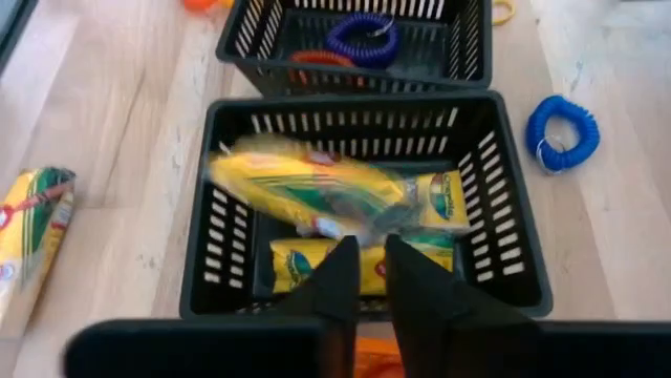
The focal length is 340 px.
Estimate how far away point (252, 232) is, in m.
0.202
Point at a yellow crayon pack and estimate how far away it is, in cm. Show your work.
Position in the image: (36, 208)
Edges: (31, 310), (38, 170)
Span in pixels = sqrt((38 - 31)^2 + (310 - 170)^2) = 140 px
Real span: about 7.9 cm
Distance = focal length * real span / span in pixels = 340 * 7.9 / 140 = 19.2 cm
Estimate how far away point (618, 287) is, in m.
0.189
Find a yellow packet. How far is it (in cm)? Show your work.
Position in the image: (444, 215)
Edges: (437, 174), (445, 229)
Span in pixels = sqrt((445 - 437)^2 + (229 - 174)^2) = 56 px
Real span: about 3.1 cm
Distance = focal length * real span / span in pixels = 340 * 3.1 / 56 = 18.8 cm
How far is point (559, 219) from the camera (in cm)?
20.5
